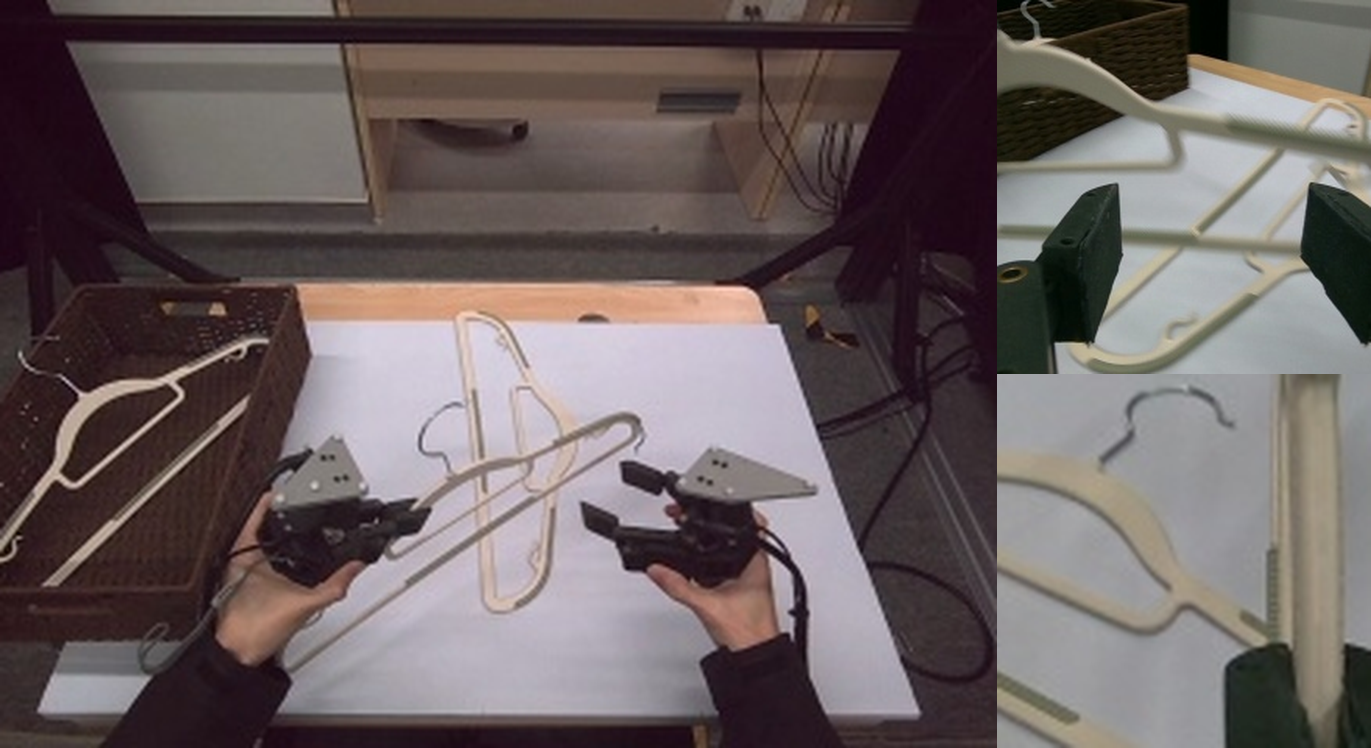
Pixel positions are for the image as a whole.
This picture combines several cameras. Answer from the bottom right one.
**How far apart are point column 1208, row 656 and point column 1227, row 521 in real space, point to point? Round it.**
3 inches

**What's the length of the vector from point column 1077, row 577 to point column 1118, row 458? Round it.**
3 inches

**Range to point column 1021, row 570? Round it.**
13 inches

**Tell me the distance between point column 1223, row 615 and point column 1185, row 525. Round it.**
2 inches

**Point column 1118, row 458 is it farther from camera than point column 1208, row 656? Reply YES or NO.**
YES

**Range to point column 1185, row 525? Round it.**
14 inches

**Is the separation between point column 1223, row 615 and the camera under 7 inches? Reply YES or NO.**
NO

